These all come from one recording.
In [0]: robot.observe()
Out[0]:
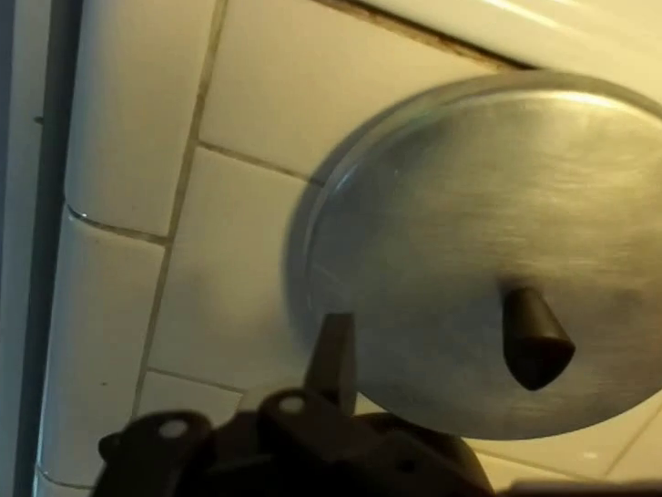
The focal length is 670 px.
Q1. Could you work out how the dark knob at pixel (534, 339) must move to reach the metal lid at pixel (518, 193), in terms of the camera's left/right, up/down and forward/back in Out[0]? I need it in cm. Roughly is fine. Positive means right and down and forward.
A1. [0, -4, 1]

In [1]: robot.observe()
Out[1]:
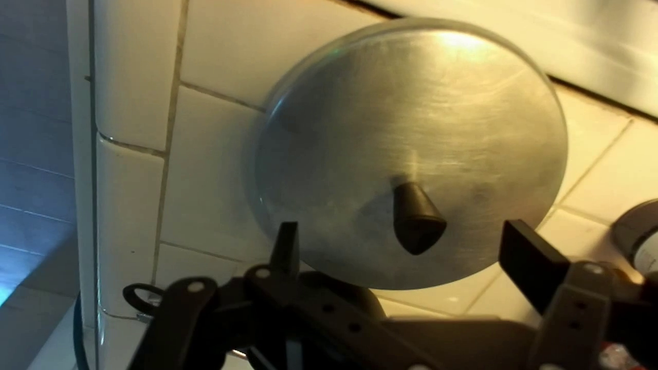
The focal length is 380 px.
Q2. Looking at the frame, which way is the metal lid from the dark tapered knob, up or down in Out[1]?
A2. up

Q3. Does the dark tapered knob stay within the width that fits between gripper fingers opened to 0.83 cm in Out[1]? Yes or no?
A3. no

